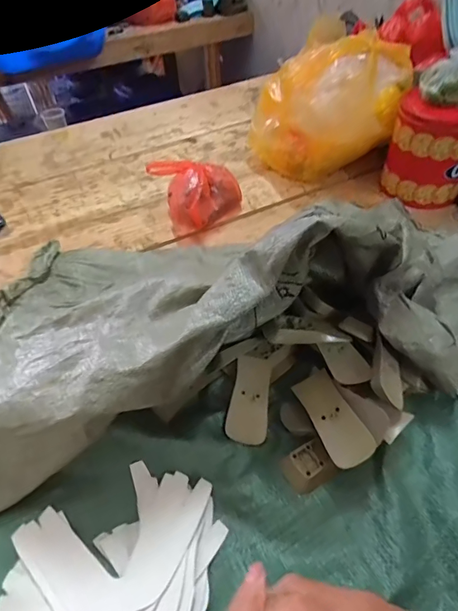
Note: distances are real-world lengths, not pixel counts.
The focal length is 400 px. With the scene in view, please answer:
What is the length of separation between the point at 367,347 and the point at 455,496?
0.576 feet

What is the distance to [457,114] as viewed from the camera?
0.64 meters

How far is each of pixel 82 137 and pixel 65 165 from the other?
12.2cm

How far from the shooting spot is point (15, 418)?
1.172 ft

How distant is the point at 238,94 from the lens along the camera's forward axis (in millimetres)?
1153

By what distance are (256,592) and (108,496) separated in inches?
9.11

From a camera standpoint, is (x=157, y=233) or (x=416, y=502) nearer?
(x=416, y=502)

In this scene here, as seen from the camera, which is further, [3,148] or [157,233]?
[3,148]

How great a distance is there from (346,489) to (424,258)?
342mm

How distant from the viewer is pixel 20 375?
1.502ft

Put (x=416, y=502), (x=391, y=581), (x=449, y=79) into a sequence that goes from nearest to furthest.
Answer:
(x=391, y=581) < (x=416, y=502) < (x=449, y=79)

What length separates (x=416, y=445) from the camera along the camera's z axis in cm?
44.6

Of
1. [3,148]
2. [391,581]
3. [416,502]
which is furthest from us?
[3,148]

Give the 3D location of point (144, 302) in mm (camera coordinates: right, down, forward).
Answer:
(-100, -3, 469)

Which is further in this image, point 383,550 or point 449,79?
point 449,79

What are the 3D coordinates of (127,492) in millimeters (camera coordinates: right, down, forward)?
(-110, 202, 426)

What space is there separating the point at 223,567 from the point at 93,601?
4.67 inches

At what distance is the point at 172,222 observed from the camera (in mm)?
752

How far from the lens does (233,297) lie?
376 millimetres

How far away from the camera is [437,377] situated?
44.4 centimetres

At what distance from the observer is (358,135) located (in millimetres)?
734

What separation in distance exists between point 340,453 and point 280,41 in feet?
5.34

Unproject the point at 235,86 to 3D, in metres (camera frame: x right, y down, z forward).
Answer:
(0.019, -0.649, 1.175)
